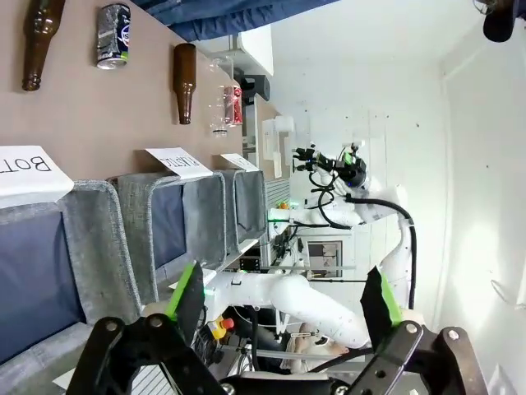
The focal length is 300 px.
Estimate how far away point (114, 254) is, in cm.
36.4
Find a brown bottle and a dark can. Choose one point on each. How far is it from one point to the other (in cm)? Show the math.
Brown bottle: pixel (185, 84), depth ~ 62.9 cm
Dark can: pixel (113, 16), depth ~ 37.8 cm
Offset across the image ~ 7.7 cm
Depth offset = 62.9 - 37.8 = 25.1 cm
Total distance = sqrt(offset across the image**2 + depth offset**2) = sqrt(7.7**2 + 25.1**2) = 26.3 cm
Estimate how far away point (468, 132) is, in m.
2.770
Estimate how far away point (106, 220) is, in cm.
36.1
